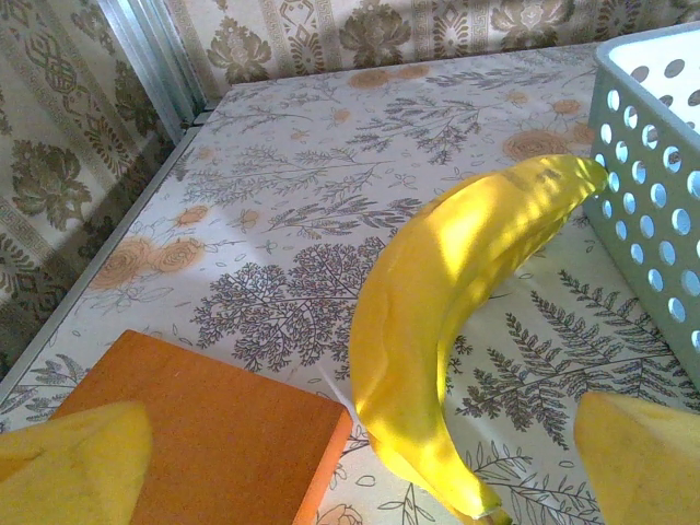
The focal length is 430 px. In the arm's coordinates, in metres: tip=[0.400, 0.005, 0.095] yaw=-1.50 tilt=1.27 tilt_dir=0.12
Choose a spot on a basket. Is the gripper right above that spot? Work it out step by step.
Basket: at (645, 106)
Spot straight below the gripper: (397, 522)
Error right in the picture ~ 0.108 m
Error up in the picture ~ 0.106 m
Picture right, in the arm's axes = (cos(yaw), sin(yaw)) = (cos(-1.50), sin(-1.50)) = (0.071, -0.997)
Picture up, in the arm's axes = (-sin(yaw), cos(yaw)) = (0.997, 0.071)
Move = error right * picture right + error up * picture up = 0.108 * (0.071, -0.997) + 0.106 * (0.997, 0.071) = (0.113, -0.100) m
New position = tip + move = (0.400, 0.005) + (0.113, -0.100) = (0.513, -0.095) m
Length of the move = sqrt(0.113**2 + (-0.100)**2) = 0.151 m
Lined up (within 0.02 m)? 0.151 >= 0.02, so no
